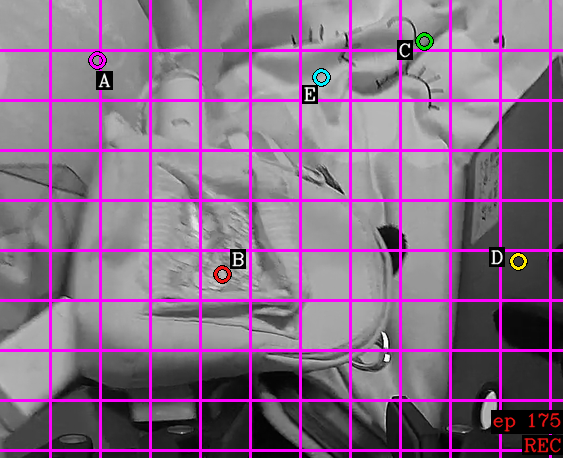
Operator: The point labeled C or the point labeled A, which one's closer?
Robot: point labeled A
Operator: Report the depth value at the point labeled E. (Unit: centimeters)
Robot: 32.6
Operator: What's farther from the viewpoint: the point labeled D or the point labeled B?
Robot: point labeled D
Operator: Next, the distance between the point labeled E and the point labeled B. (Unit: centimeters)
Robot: 20.7
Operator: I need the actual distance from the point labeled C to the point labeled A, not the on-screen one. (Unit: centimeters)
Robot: 23.2
